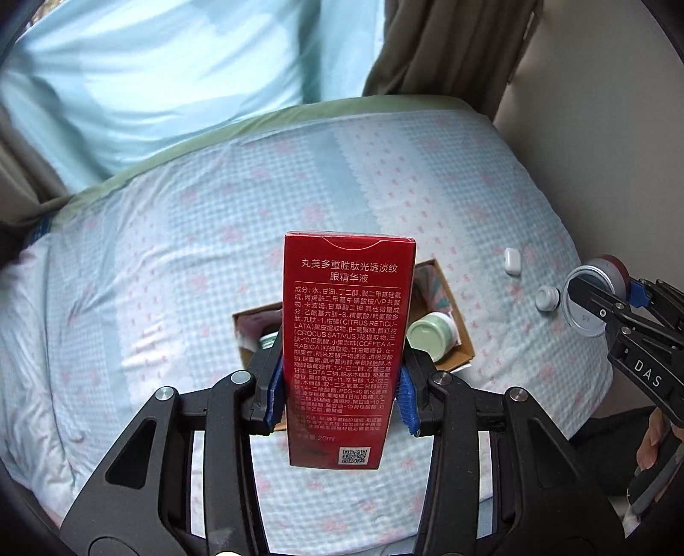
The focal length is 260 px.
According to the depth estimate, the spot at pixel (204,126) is 79.0 cm from the camera.
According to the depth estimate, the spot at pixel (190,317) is 42.4 cm from the camera.
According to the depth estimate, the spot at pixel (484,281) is 48.1 cm from the camera.
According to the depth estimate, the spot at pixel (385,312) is 8.4 cm from the camera.
